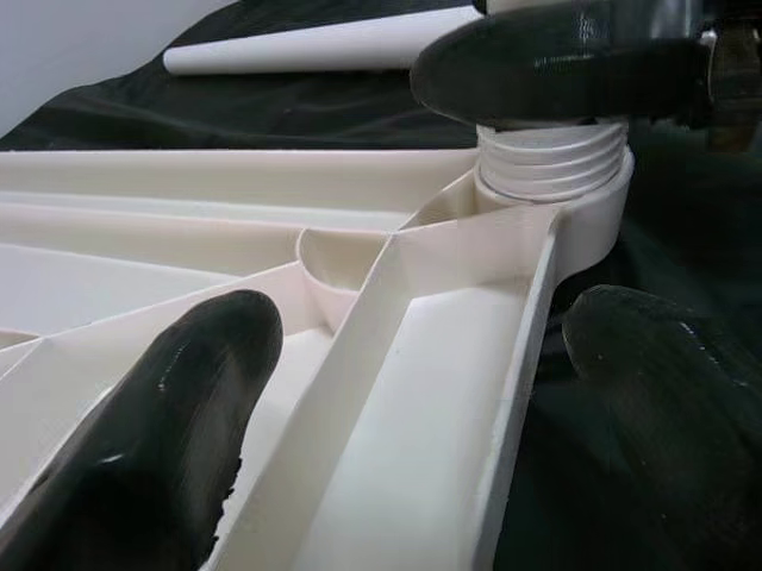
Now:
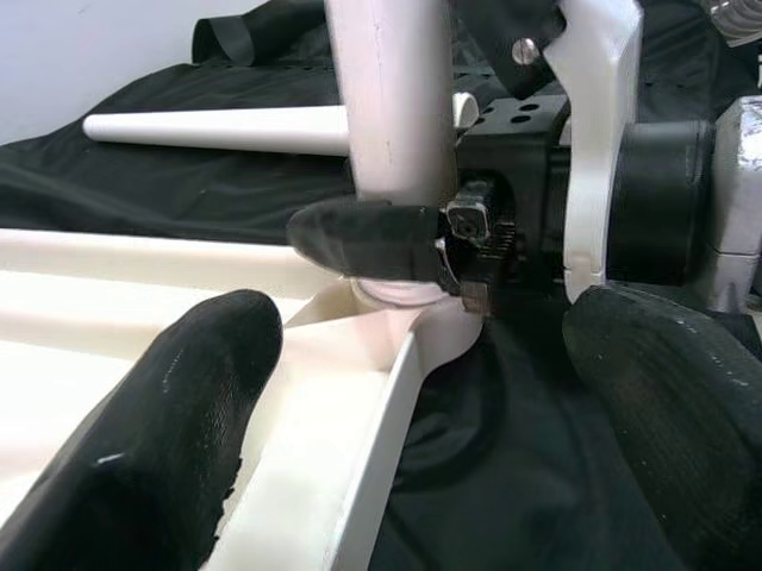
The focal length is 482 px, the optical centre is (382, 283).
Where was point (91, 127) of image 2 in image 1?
[171, 60]
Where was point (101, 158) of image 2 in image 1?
[184, 89]
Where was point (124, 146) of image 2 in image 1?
[204, 76]
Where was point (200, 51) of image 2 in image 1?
out of view
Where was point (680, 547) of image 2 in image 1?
on the gripper
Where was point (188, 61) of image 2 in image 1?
out of view
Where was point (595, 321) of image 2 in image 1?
on the gripper
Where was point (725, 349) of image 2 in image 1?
on the gripper
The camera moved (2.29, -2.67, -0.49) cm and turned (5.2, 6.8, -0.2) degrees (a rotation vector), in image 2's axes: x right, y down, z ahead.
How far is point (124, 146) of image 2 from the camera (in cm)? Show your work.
Match in image 1: (204, 76)
Lens distortion: small
Without the rotation = (204, 76) rotated by (-5.2, -6.8, 0.2) degrees = (144, 116)
Shift in y = 116 - 146 = -30 px
Pixels from centre = 116 - 283 = -167 px
Depth = (focal length * move down - pixels from centre * move ahead) / shift = (482 * (-2.67) - (-167) * (-0.49)) / (-30) = (-1286.94 - 81.83) / (-30) = -1368.77 / (-30) = 45.6 cm
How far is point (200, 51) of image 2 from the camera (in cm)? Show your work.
Match in image 1: out of view, so can't triangulate
Estimated depth: about 62.4 cm
